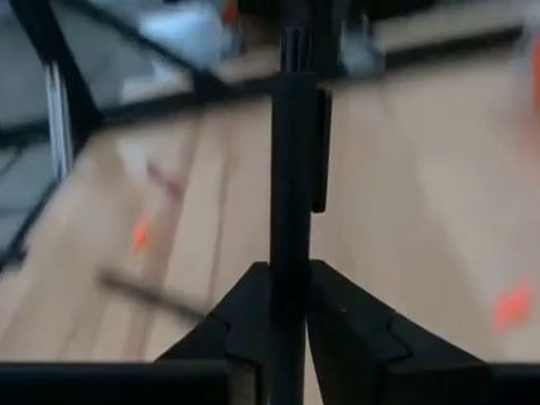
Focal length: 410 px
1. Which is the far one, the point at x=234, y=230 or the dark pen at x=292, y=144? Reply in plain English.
Given the point at x=234, y=230 and the dark pen at x=292, y=144, the farther one from the lens is the point at x=234, y=230.
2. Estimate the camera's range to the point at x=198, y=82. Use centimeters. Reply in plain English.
The camera sees the point at x=198, y=82 at a depth of 57.4 cm.
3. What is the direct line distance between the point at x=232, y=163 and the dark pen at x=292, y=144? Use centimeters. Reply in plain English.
Taking depth into account, the point at x=232, y=163 and the dark pen at x=292, y=144 are 38.6 cm apart.
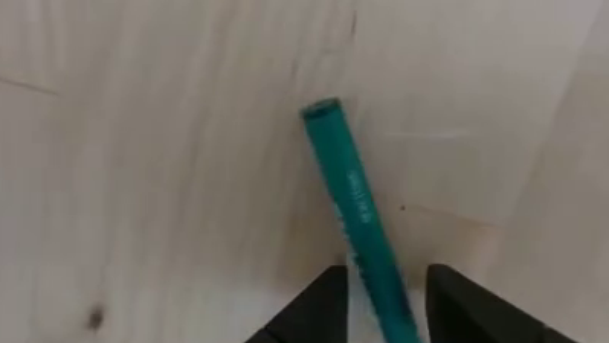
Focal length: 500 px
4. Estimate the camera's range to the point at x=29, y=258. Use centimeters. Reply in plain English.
The camera sees the point at x=29, y=258 at a depth of 9.4 cm.
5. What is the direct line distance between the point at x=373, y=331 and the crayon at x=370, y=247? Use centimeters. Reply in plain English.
Taking depth into account, the point at x=373, y=331 and the crayon at x=370, y=247 are 2.2 cm apart.
